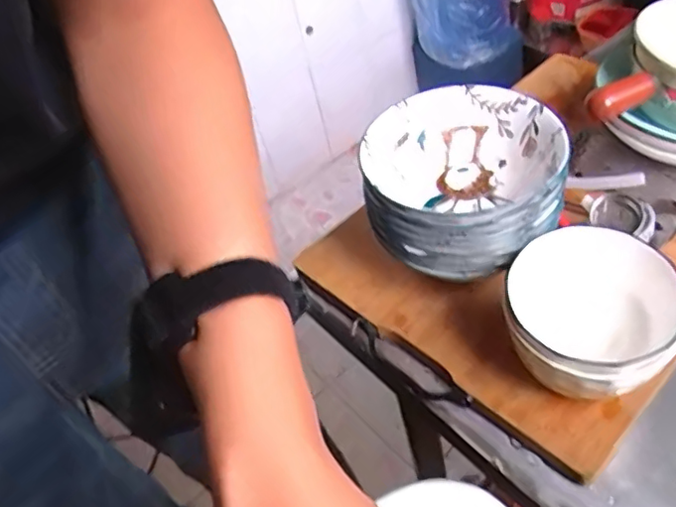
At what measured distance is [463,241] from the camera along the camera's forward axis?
1.338 ft

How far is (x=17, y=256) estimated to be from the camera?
1.409 feet

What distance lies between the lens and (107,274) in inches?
18.61

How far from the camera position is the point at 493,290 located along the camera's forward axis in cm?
46.7

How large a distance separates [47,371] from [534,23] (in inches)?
71.39

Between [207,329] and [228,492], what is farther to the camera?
[207,329]

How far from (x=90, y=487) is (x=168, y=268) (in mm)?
375

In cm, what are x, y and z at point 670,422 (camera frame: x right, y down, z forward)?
(27.0, 13.7, 44.8)

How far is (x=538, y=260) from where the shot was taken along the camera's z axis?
42.6 centimetres

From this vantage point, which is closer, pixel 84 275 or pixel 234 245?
pixel 234 245

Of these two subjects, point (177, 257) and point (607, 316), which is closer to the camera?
point (177, 257)

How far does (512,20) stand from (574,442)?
1675mm

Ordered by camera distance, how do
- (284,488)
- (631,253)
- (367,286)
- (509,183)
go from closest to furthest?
(284,488) < (631,253) < (509,183) < (367,286)

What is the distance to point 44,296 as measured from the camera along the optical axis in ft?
1.467

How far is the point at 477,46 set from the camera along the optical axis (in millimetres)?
1603

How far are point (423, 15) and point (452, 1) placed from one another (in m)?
0.129

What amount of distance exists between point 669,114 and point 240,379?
46.6 centimetres

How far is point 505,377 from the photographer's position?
43.3 centimetres

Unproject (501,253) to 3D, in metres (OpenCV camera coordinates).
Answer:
(0.122, 0.000, 0.423)

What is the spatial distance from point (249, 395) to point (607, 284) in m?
0.284

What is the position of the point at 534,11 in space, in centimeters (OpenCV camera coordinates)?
(63.2, -77.6, 181.7)

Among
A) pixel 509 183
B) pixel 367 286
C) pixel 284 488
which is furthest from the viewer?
pixel 367 286

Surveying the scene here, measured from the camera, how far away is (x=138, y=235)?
0.299 meters
